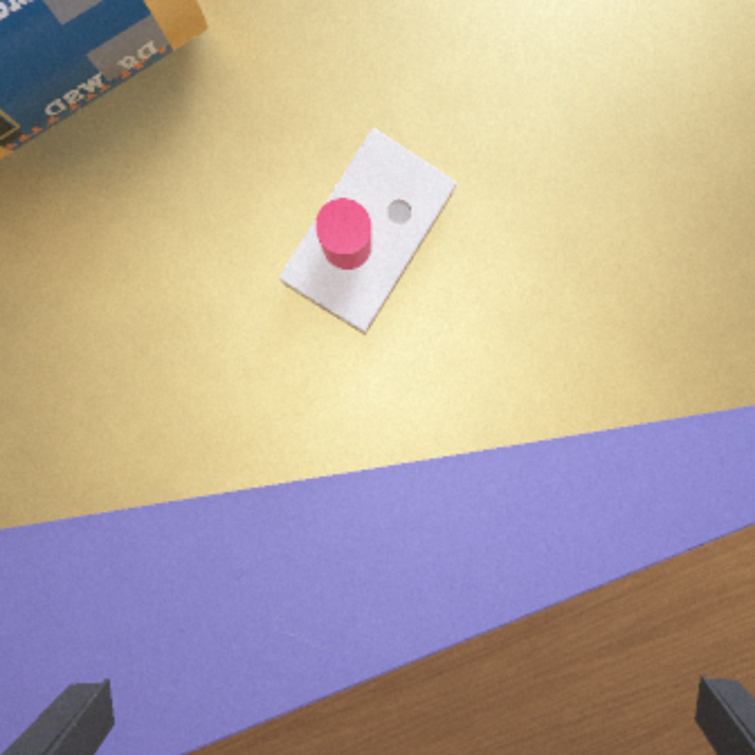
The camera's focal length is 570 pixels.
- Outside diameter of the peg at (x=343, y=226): 1.9 centimeters
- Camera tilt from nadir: 2 deg
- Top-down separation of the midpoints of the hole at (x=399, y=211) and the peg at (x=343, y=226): 2.3 centimeters
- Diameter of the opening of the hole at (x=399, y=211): 0.9 centimeters
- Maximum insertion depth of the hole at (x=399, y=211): 0.4 centimeters
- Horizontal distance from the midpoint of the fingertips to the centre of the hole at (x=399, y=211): 12.1 centimeters
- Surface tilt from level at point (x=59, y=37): 58 deg
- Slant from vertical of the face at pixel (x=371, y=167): 90 deg
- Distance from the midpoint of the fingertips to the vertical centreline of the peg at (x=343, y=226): 10.9 centimeters
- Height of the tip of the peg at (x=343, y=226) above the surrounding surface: 2.4 centimeters
